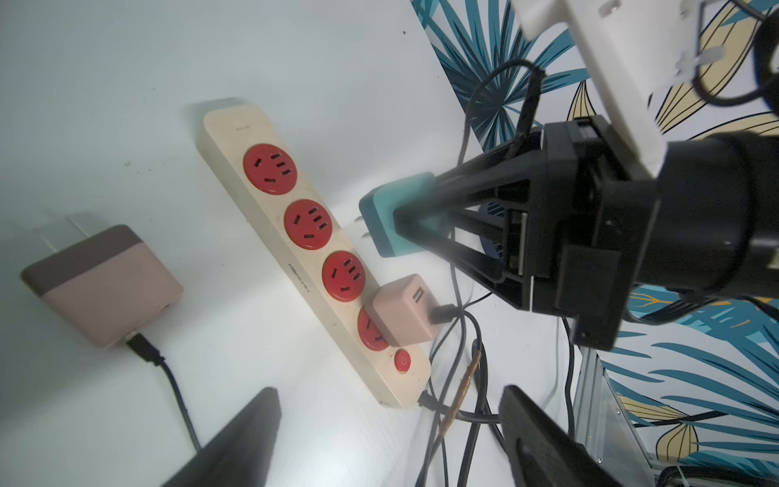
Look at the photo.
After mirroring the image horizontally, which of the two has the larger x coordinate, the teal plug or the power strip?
The power strip
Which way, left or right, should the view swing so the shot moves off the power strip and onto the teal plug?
Right
